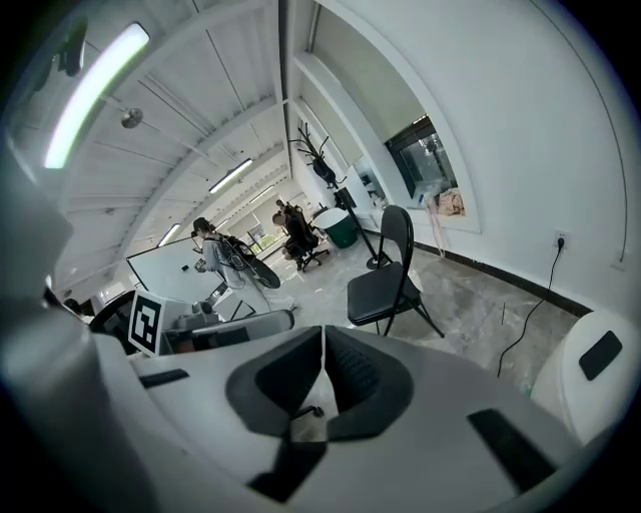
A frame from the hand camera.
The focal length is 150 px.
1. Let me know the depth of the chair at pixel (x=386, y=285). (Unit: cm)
85.9cm
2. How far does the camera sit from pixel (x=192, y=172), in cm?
227.7cm
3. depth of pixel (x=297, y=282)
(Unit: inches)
110.0in
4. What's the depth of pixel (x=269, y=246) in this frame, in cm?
453.3cm
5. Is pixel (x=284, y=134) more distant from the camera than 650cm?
nope
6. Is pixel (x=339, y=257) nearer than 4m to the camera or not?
yep
